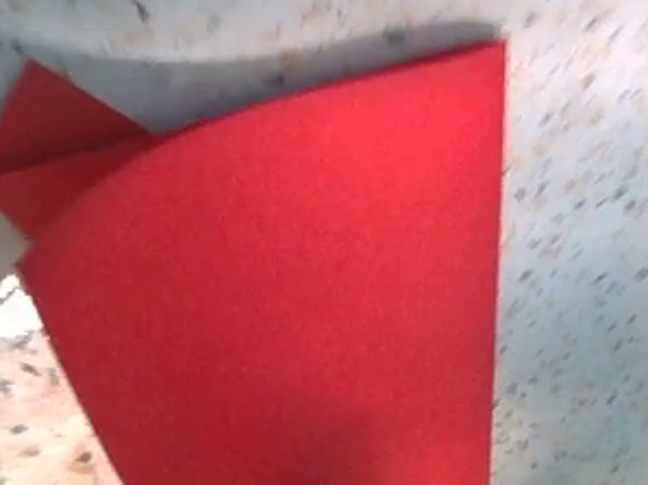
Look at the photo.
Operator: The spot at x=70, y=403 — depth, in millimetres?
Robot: The camera is 123 millimetres from the spot at x=70, y=403.
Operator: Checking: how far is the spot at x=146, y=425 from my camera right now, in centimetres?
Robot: Roughly 13 centimetres.
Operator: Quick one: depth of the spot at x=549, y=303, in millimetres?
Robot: Maybe 172 millimetres.
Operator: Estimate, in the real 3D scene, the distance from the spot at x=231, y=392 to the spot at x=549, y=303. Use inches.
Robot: Around 3 inches.
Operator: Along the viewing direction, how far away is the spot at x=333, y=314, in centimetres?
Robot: It's 14 centimetres away.
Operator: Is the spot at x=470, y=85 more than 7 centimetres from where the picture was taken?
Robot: Yep.
